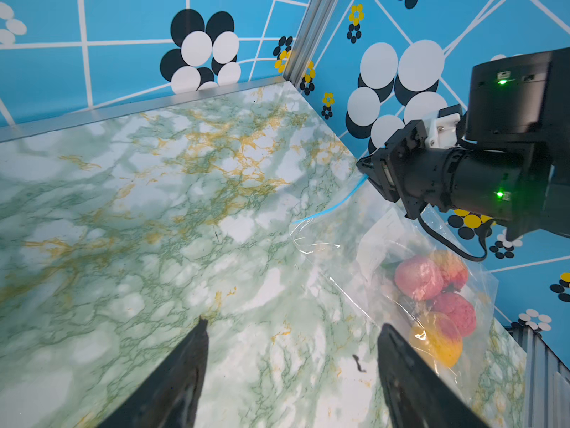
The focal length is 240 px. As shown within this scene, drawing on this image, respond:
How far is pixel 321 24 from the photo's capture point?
0.490 metres

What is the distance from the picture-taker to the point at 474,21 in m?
0.345

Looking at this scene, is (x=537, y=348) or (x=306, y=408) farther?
(x=537, y=348)

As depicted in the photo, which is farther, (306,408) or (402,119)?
(402,119)

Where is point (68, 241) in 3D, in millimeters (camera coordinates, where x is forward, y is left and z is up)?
(252, 223, -26)

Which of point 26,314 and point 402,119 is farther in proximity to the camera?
point 402,119

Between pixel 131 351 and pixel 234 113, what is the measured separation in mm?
354

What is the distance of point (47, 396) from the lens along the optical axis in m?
0.204

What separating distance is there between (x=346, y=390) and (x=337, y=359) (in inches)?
1.21

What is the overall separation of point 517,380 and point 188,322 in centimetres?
53.8

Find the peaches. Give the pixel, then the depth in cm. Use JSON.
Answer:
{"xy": [417, 278], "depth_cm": 37.4}

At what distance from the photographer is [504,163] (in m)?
0.187

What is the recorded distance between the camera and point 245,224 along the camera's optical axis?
0.340 m

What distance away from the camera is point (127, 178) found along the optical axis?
0.303 m

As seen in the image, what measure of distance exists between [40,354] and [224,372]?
0.158m

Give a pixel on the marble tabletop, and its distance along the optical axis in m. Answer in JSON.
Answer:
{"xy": [120, 222], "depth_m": 0.279}

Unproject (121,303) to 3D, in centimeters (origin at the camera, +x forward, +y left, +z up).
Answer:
(24.8, 16.4, -8.3)

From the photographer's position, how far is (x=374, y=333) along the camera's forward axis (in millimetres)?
344

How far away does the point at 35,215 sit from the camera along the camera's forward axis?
0.250 meters
